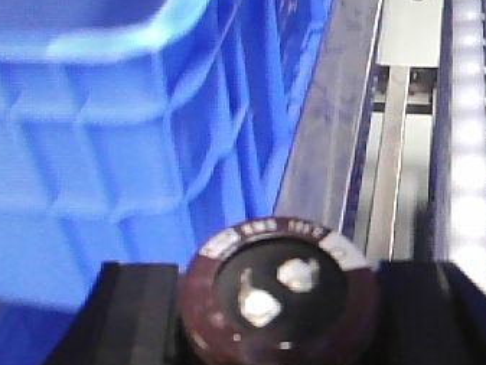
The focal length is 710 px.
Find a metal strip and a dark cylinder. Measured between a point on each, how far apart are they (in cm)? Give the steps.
Metal strip: at (320, 188), depth: about 39.9 cm
Dark cylinder: at (279, 292), depth: about 9.7 cm
Offset in the image plane: about 3.0 cm
Depth offset = 39.9 - 9.7 = 30.2 cm
Total distance = sqrt(offset in the image plane^2 + depth offset^2) = sqrt(3.0^2 + 30.2^2) = 30.3 cm
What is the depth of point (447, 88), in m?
0.487
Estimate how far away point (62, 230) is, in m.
0.305
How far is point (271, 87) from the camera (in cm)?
37.9
